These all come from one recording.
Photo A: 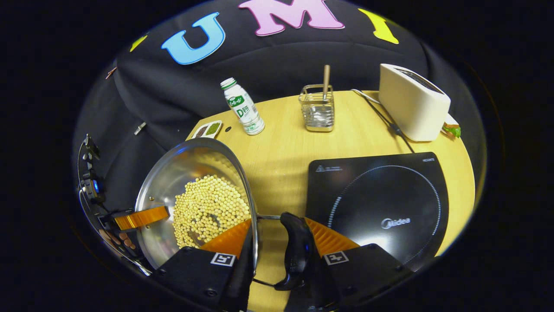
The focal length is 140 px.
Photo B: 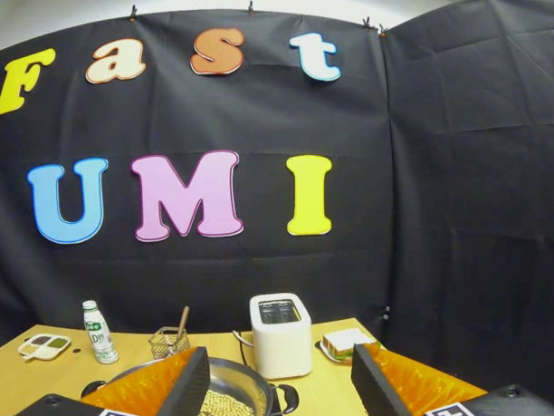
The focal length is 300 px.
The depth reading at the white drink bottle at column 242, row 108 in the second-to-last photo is 289 mm.
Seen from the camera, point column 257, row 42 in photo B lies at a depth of 957 mm.
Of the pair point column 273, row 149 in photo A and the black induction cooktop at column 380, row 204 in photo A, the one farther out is point column 273, row 149 in photo A.
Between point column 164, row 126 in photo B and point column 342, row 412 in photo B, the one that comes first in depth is point column 342, row 412 in photo B.
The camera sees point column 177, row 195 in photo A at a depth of 218 mm.
